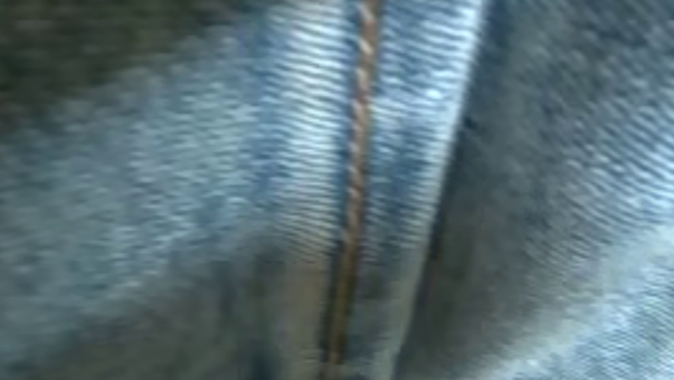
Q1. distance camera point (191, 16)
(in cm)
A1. 7 centimetres

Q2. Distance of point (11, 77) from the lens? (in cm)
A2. 7 centimetres

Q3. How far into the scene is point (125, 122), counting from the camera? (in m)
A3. 0.08 metres

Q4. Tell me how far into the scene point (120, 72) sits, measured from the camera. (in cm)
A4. 7 centimetres

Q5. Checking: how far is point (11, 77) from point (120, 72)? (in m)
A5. 0.01 metres

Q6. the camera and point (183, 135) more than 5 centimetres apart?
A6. yes

